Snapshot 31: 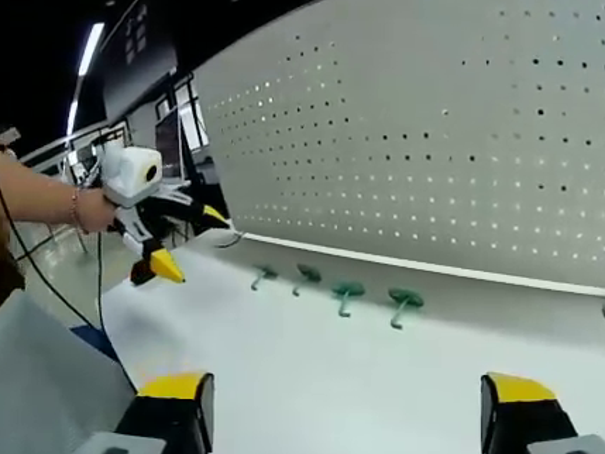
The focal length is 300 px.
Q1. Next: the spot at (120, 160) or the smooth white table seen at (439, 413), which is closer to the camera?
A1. The smooth white table seen at (439, 413)

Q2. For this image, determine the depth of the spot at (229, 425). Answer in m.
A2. 0.223 m

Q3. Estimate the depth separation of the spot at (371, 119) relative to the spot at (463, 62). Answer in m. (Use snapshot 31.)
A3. 0.101 m

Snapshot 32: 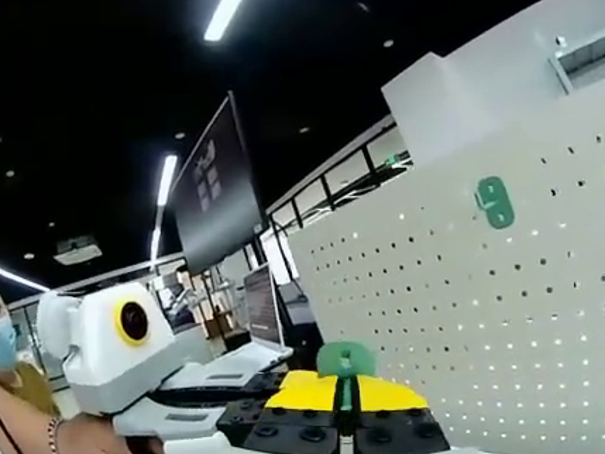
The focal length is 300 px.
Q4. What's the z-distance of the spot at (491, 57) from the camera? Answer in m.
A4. 1.964 m

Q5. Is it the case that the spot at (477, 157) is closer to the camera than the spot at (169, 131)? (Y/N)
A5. Y

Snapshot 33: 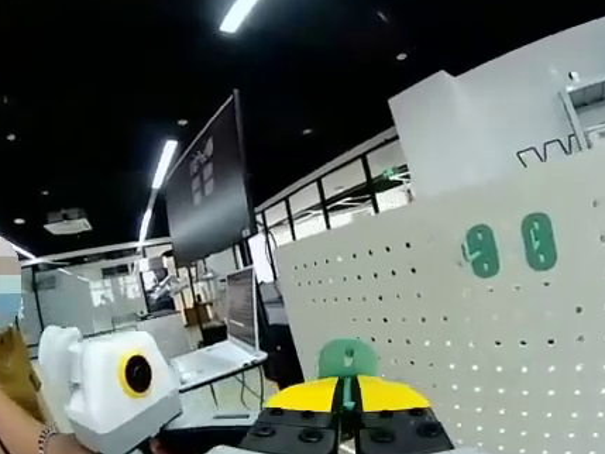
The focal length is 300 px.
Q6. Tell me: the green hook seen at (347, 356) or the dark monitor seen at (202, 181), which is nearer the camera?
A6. The green hook

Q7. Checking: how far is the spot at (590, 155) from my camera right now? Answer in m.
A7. 0.131 m

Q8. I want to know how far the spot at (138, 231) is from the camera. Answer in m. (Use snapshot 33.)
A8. 5.128 m

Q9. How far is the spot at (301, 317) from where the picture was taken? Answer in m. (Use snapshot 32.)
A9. 3.132 m

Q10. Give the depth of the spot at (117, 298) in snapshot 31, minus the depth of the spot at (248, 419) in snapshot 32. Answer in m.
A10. 0.411 m

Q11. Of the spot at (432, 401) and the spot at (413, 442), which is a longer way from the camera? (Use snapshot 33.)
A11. The spot at (432, 401)

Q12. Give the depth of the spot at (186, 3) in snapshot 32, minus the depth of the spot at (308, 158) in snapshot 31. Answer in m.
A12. 1.024 m

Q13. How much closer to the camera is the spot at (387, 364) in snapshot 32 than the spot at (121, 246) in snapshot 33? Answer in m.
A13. 4.783 m

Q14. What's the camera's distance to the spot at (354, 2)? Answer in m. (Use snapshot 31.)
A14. 0.276 m

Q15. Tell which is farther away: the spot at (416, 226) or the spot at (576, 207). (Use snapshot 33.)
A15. The spot at (416, 226)

